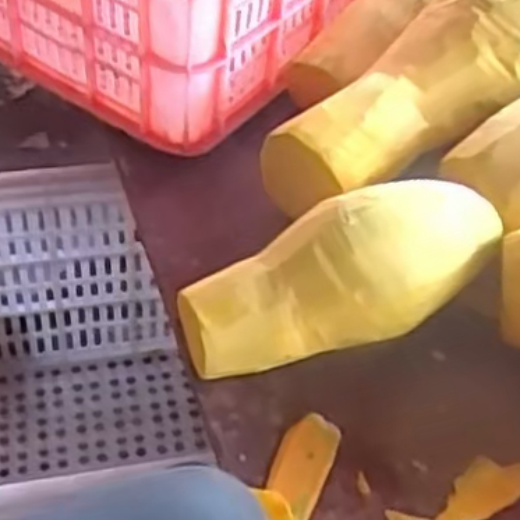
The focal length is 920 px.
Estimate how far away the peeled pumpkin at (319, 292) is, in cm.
67.2
